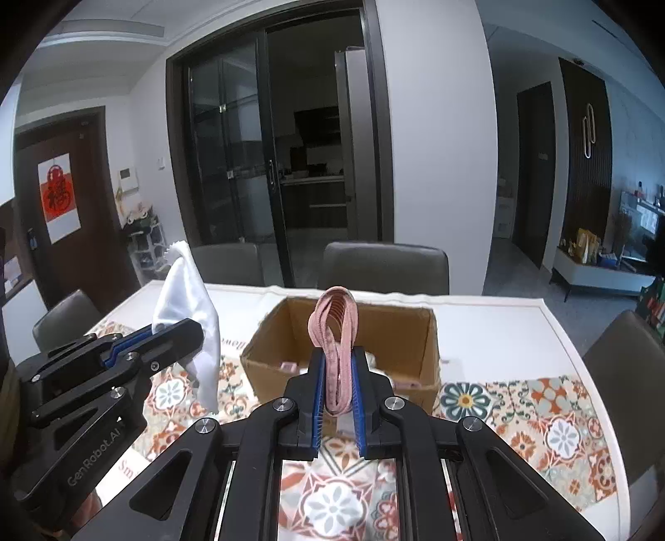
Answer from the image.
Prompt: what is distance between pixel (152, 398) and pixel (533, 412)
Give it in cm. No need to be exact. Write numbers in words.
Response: Seventy centimetres

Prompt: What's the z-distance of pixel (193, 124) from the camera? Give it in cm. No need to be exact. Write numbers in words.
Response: One hundred thirty-eight centimetres

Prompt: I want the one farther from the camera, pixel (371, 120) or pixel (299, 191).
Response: Pixel (299, 191)

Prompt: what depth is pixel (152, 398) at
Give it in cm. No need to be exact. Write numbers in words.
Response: Thirty-eight centimetres

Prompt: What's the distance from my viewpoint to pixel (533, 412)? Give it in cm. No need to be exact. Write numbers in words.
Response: Thirty centimetres

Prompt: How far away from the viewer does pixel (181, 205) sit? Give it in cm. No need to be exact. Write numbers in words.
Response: One hundred sixty-two centimetres

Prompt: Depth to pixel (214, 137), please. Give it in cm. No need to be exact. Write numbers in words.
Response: One hundred forty-two centimetres

